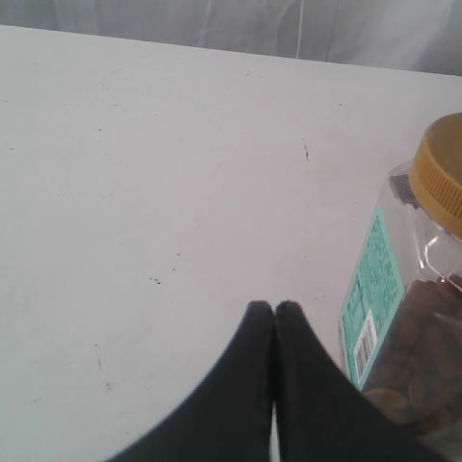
To be level with the jar, the gripper must still advance 6.0 cm.
The horizontal offset in the image from the tool tip to the jar is 7.3 cm to the right.
